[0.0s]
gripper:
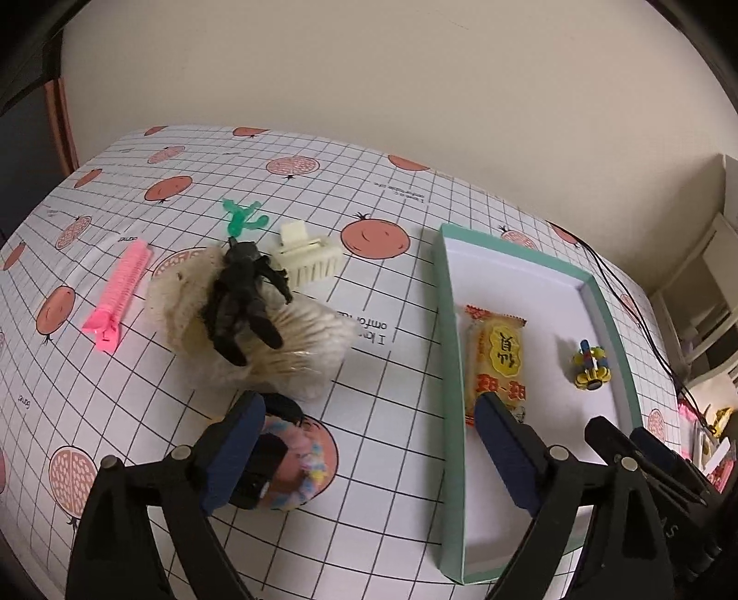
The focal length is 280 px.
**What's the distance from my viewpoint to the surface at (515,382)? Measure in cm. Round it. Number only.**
18

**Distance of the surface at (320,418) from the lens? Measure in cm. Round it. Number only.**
17

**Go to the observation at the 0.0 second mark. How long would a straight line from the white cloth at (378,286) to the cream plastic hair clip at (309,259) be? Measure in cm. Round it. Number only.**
7

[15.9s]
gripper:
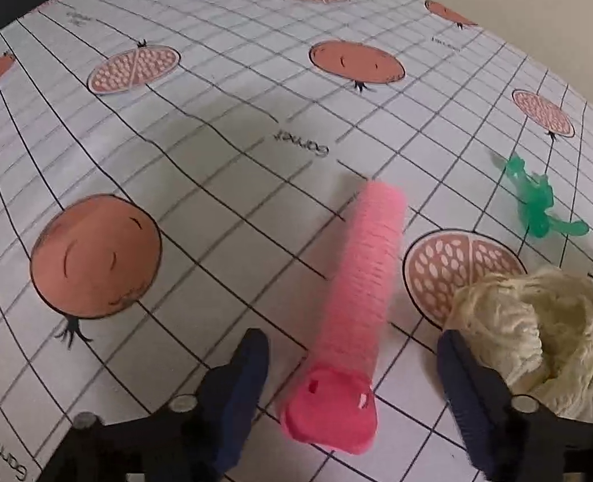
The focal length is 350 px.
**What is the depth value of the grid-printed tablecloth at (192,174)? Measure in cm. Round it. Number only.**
17

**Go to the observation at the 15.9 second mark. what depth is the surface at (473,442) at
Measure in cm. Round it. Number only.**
7

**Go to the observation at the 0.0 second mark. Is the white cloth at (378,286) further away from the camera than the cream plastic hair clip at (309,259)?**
yep

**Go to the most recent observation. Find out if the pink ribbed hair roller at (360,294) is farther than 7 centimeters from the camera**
yep

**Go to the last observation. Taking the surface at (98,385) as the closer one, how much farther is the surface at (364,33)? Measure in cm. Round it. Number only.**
15

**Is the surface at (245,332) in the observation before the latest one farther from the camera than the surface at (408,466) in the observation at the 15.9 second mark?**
yep

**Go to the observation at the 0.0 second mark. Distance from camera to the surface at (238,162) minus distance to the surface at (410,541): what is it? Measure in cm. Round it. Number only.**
20

